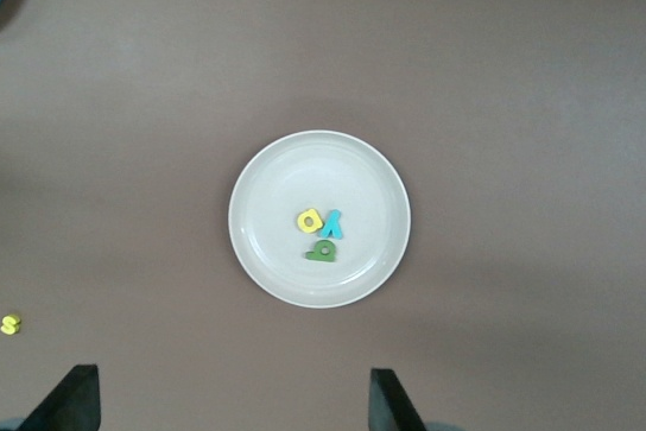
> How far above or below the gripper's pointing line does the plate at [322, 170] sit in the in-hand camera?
Up by 64 mm.
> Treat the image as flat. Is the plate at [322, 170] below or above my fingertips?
Above.
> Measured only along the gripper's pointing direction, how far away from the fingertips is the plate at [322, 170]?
358 mm.
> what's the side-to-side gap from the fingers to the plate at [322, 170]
Right by 73 mm.
